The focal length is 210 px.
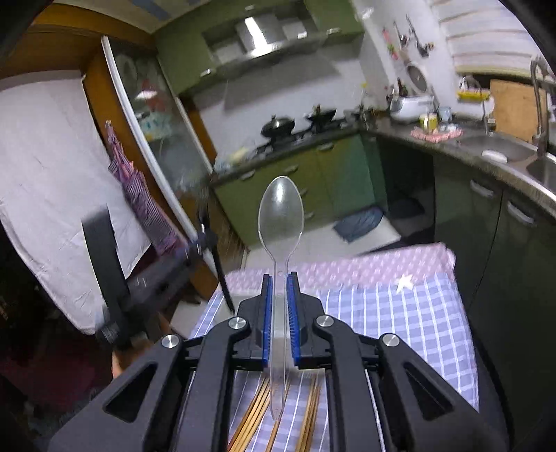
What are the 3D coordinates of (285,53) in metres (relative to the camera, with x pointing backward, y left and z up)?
(-1.337, -0.078, 1.474)

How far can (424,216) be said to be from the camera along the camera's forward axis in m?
0.951

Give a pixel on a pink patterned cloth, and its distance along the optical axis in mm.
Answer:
(365, 266), 446 mm

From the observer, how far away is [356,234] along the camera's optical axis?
1.649 metres

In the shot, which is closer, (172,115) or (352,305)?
(352,305)

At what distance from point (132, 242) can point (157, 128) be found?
75.5cm

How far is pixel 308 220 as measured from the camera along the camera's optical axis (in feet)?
6.091

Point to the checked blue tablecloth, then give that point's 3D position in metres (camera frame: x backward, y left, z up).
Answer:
(400, 313), at (-0.316, -0.221, -0.149)

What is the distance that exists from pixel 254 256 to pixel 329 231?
720mm

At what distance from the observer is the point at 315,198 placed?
173.9cm

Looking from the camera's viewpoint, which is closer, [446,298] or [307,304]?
[307,304]

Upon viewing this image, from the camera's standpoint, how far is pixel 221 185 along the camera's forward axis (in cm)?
167.0

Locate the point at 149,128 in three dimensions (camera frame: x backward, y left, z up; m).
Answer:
(-1.058, 0.791, 0.634)

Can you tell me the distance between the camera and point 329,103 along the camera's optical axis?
1767 mm

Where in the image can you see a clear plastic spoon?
(280, 208)

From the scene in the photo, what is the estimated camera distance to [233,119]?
185.2 cm

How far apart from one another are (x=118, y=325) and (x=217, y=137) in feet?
6.942

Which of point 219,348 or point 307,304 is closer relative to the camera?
point 219,348

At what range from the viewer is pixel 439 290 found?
30.6cm

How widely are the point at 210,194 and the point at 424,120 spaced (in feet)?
5.118
